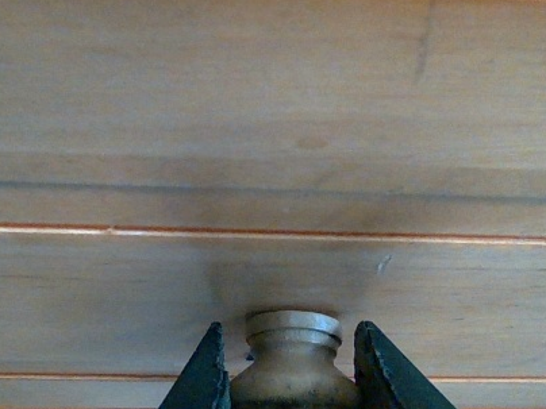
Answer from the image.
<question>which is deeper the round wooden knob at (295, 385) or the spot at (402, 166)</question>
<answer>the round wooden knob at (295, 385)</answer>
